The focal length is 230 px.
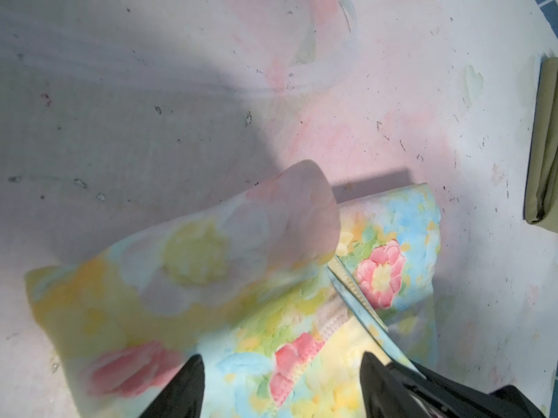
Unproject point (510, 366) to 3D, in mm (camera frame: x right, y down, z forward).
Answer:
(338, 214, 322)

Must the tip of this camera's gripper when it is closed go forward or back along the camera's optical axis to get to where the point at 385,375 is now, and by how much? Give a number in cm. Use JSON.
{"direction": "back", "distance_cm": 1.7}

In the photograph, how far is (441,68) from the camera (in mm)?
226

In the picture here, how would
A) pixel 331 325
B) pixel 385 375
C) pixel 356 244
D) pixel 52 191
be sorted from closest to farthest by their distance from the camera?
pixel 385 375 < pixel 52 191 < pixel 331 325 < pixel 356 244

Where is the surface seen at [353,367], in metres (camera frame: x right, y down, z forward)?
(0.044, 0.088, 0.133)

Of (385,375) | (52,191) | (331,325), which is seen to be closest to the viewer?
(385,375)

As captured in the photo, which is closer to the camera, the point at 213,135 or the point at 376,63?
the point at 213,135

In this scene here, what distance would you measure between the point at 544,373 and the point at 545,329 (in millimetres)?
82

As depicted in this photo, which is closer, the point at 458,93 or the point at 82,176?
the point at 82,176

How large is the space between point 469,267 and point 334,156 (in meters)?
0.222

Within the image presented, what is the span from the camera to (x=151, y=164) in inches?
4.72

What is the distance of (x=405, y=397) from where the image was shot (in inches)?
2.53

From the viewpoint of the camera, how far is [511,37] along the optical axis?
0.284 meters

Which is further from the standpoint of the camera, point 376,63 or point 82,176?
point 376,63

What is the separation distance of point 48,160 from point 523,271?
515 mm

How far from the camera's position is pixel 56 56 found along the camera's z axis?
0.344 feet

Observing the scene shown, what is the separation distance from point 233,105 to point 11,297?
131mm

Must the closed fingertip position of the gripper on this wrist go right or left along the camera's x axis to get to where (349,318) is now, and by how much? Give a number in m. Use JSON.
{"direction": "right", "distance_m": 0.040}

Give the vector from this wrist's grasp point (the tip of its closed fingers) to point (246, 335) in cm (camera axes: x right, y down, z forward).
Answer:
(-1.6, 0.1, 2.2)

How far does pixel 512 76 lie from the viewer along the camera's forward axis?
0.948 ft

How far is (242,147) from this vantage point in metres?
0.140

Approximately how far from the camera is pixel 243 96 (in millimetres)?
141

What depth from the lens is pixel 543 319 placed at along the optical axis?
37.2 cm

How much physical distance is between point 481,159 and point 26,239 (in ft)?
1.237

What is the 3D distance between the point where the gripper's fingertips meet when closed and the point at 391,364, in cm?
8.7

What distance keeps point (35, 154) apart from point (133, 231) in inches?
1.83

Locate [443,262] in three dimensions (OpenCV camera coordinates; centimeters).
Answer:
(17.0, 5.2, 23.6)
